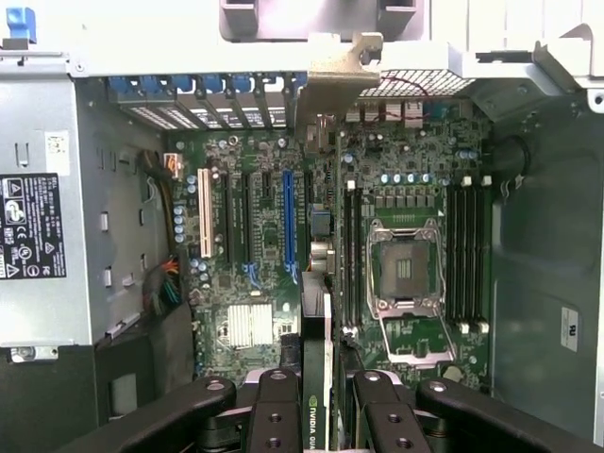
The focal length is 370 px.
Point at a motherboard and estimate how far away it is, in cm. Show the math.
Location: (380, 211)
Edges: (182, 253), (489, 243)
Size in pixels = sqrt((489 - 182)^2 + (253 - 243)^2) = 307 px
Physical size: about 31.3 cm
Distance from the camera = focal length * physical size / size in pixels = 370 * 31.3 / 307 = 37.7 cm
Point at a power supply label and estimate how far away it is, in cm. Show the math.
Location: (32, 247)
Edges: (33, 174), (33, 277)
Size in pixels = 277 - 174 = 103 px
Physical size: about 6.4 cm
Distance from the camera = focal length * physical size / size in pixels = 370 * 6.4 / 103 = 23.0 cm
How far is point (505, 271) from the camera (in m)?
0.36
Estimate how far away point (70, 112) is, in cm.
22.2
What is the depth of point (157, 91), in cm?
25.4
